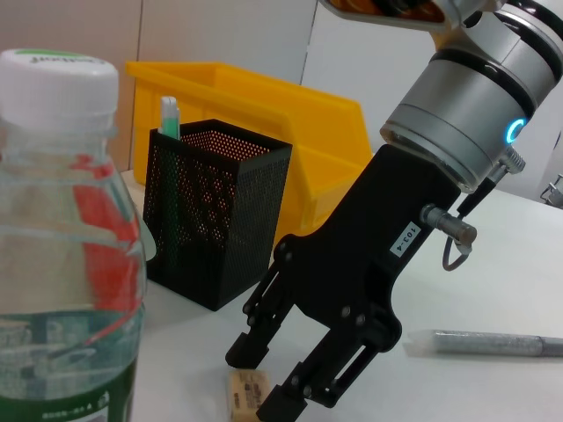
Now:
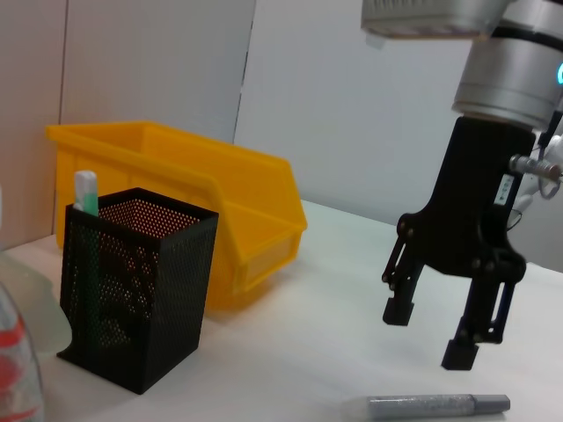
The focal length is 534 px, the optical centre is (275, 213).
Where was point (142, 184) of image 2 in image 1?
[218, 117]
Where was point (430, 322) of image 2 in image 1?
[498, 270]
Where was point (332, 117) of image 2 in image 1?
[403, 65]
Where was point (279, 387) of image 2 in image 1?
hidden
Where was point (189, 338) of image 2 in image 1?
[261, 262]
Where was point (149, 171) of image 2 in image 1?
[224, 106]
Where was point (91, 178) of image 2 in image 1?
[173, 104]
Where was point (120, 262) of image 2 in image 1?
[199, 184]
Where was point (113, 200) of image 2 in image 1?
[191, 129]
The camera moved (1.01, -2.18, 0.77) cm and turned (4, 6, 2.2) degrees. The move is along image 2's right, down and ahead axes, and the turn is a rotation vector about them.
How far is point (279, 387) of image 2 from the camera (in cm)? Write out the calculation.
Same point in image 1: hidden, so can't triangulate
Depth by eye: about 38.2 cm
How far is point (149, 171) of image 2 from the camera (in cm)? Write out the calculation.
Same point in image 1: (224, 106)
Lens distortion: small
Corrected for the turn = (224, 106) rotated by (-4, -6, -2.2) degrees = (164, 146)
Parallax in y = 146 - 171 = -25 px
Pixels from centre = 146 - 213 = -67 px
Depth = (focal length * move down - pixels from centre * move ahead) / parallax = (534 * (-2.18) - (-67) * 0.77) / (-25) = (-1164.12 - (-51.59)) / (-25) = -1112.53 / (-25) = 44.5 cm
